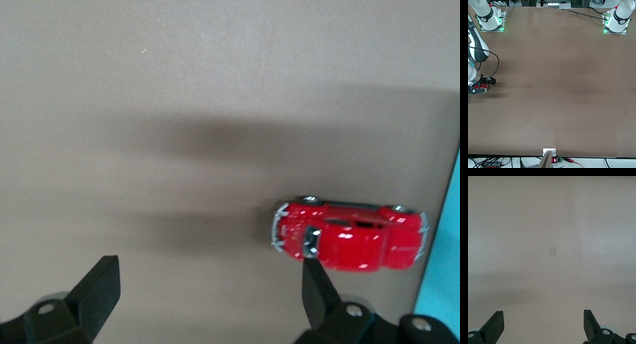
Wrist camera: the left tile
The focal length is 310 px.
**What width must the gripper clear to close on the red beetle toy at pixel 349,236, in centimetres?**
5.1

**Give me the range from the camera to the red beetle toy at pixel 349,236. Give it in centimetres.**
21.4

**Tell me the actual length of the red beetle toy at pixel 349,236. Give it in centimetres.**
11.1

